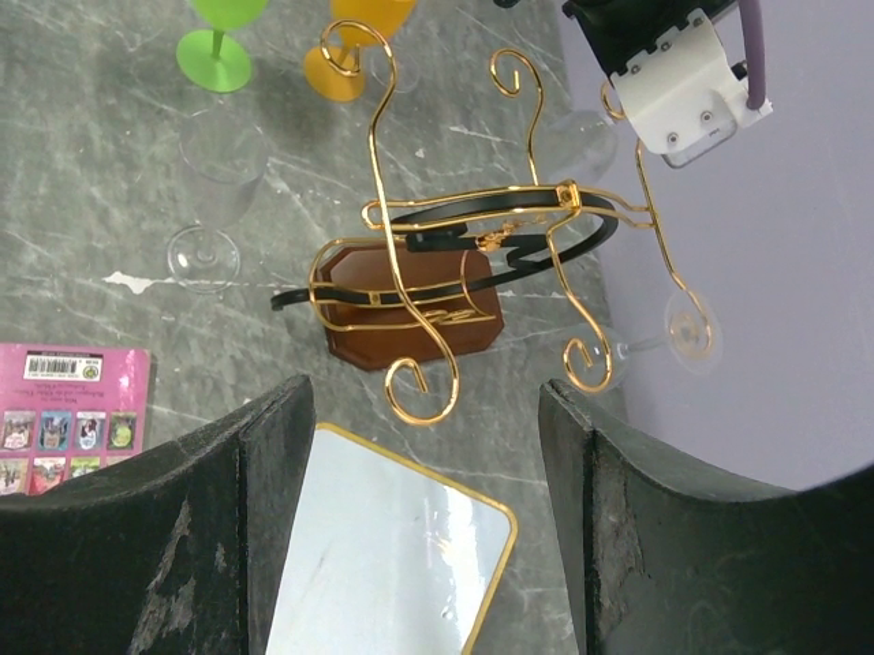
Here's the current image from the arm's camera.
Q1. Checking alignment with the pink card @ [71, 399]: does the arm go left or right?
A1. Left

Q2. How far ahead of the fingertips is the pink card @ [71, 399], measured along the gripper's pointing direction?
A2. Approx. 14.7 cm

